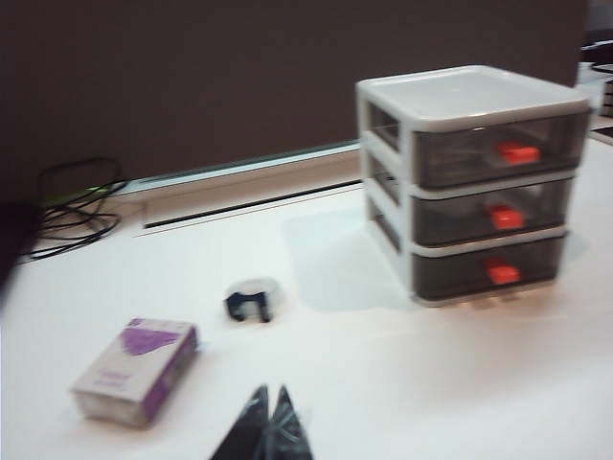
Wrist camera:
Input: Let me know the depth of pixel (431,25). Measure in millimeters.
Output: 662 millimeters
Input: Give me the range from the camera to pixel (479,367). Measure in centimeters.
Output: 30 centimeters
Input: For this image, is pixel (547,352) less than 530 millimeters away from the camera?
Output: yes
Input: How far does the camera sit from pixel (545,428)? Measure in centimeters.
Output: 26 centimeters
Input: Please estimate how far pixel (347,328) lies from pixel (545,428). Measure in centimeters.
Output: 15 centimeters
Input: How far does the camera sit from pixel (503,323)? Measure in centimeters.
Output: 34 centimeters
